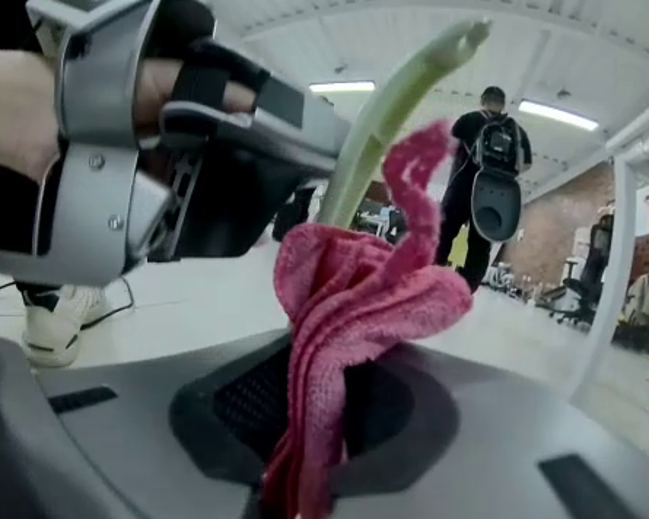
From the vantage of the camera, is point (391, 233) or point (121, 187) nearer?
point (121, 187)

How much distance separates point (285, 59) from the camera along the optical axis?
2.685 metres

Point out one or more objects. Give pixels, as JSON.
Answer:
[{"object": "crumpled pink cloth", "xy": [346, 315]}]

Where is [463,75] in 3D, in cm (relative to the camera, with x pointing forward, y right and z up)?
(206.8, 194.3, 241.2)

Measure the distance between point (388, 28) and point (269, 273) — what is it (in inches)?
120.07

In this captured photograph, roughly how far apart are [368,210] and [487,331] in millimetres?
4695

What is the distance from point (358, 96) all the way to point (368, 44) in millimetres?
1342

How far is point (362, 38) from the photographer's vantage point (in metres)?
1.980

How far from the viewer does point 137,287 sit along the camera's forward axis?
46.7 cm

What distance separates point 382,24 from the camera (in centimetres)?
166.3

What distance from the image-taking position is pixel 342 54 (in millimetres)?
2378

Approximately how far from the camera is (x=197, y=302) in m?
0.537

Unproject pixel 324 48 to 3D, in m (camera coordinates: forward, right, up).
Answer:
(2.320, 0.023, 3.029)

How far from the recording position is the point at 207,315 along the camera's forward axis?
50.2 cm

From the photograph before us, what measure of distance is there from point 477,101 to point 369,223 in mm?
3426

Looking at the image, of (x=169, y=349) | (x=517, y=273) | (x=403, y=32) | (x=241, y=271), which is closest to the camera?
(x=169, y=349)

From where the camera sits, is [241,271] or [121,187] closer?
[121,187]

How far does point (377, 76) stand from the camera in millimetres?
2699
